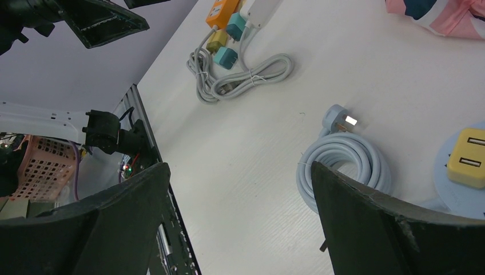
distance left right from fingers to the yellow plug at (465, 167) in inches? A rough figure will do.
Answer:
right: 7 inches
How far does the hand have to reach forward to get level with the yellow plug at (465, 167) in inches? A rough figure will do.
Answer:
roughly 1 inch
